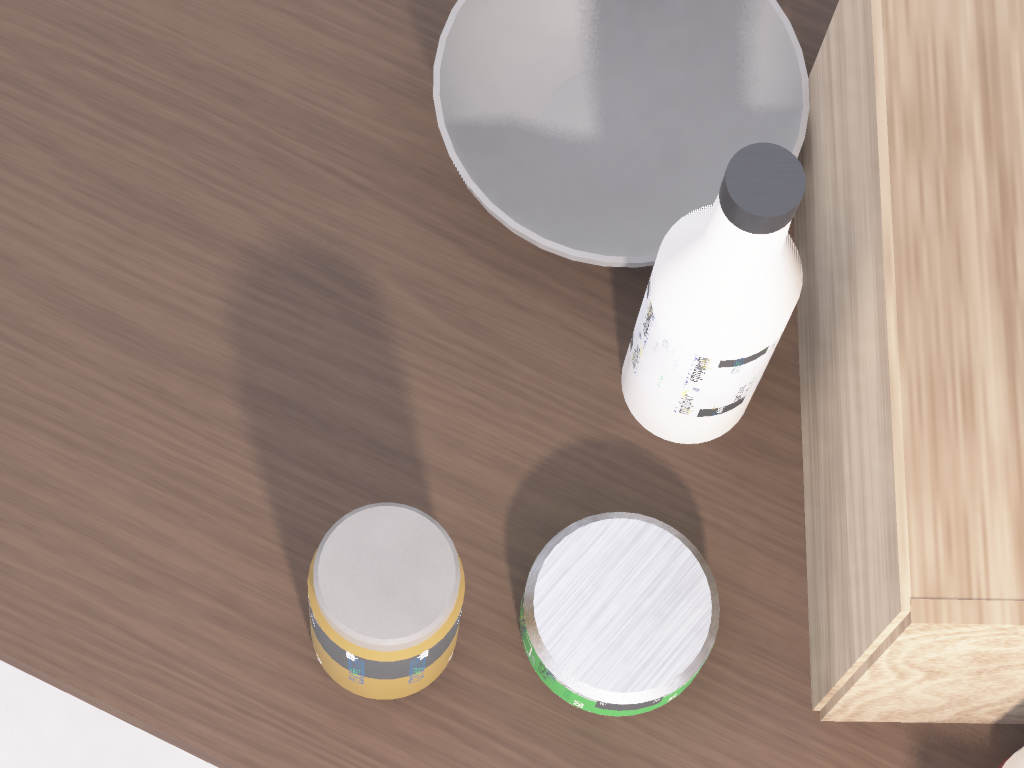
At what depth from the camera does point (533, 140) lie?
1.15m

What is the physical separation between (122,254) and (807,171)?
317 millimetres

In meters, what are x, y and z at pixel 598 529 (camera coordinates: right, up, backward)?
(0.038, -0.063, -1.060)

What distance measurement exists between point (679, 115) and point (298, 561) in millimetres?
281

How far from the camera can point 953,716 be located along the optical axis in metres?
1.06

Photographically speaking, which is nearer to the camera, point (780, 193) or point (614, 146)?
point (780, 193)

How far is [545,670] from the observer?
104.8 centimetres

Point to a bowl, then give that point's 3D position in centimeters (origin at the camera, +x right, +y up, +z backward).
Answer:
(612, 112), at (4.8, 12.9, -115.9)

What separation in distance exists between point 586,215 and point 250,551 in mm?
222

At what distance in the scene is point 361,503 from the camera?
1094 mm

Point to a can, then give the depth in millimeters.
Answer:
(619,613), 1049 millimeters

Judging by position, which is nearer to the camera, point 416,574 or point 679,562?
point 416,574

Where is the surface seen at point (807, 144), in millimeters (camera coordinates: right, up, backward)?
(135, 110, -1119)

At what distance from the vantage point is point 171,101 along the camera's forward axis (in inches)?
45.35

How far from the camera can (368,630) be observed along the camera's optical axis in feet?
3.18

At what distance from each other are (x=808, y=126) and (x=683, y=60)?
0.08 m

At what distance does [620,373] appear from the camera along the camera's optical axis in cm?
112.1

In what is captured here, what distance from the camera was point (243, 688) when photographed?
106.4 centimetres
